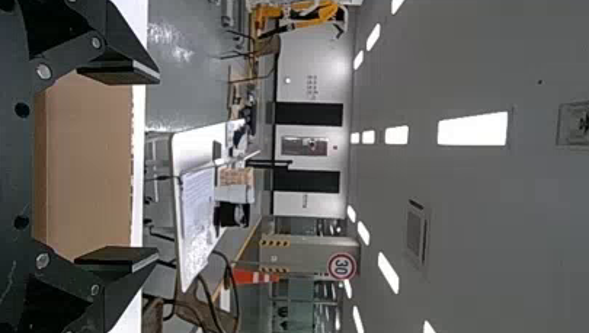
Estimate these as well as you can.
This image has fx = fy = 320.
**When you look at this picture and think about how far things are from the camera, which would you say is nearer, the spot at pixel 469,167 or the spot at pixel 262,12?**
the spot at pixel 469,167

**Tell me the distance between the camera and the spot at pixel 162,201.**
around 251 cm

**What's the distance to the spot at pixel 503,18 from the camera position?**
around 250 cm

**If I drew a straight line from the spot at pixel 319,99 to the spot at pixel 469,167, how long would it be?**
around 628 cm

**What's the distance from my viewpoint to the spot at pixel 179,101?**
around 287 cm

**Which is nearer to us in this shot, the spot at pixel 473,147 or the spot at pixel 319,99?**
the spot at pixel 473,147

